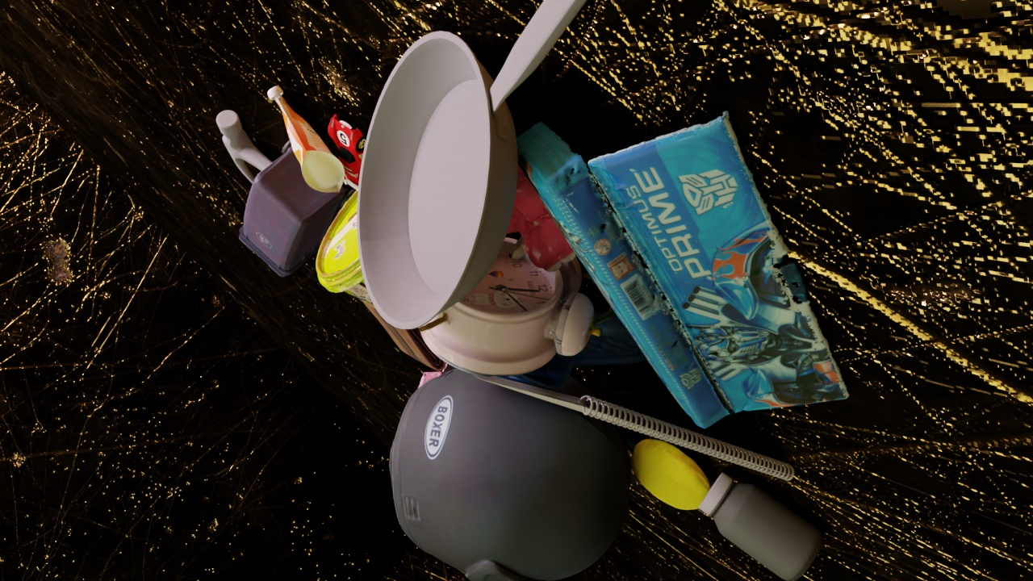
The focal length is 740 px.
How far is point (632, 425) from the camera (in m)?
0.659
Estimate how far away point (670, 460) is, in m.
0.849
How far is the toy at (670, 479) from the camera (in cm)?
79.8
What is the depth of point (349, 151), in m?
0.736
